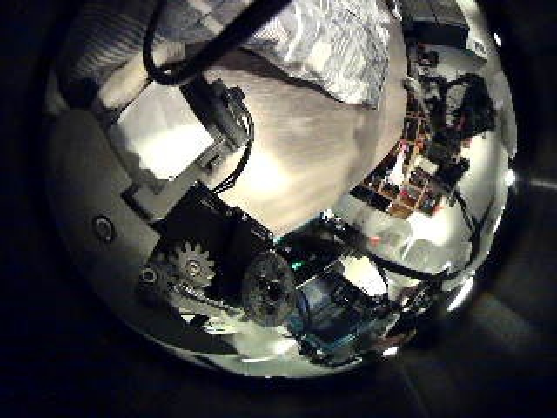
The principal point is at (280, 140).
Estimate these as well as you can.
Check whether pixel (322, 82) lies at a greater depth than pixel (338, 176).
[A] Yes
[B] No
B
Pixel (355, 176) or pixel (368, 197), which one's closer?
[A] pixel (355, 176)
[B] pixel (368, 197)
A
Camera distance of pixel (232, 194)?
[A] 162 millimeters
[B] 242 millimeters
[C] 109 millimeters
A
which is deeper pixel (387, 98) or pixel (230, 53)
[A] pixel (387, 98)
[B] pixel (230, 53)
A
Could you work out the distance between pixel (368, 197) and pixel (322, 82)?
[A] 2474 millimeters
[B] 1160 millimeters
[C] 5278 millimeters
A
